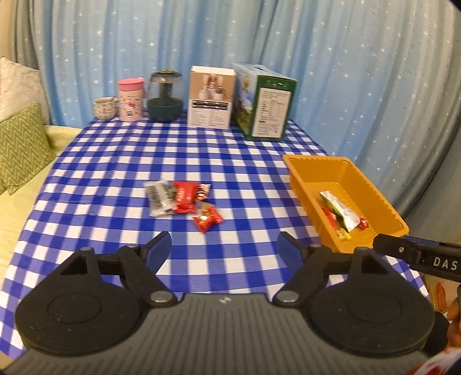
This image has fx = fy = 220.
Distance, the silver pouch at (342, 208) to the grey packet at (157, 197) (cm)?
38.0cm.
From the camera, how far is the grey packet at (157, 197) (cm)?
38.3cm.
Determine whether the red candy is wider than 3cm. (yes/no)
Yes.
Say which is nearer to the lens: the red candy or the dark jar.
The red candy.
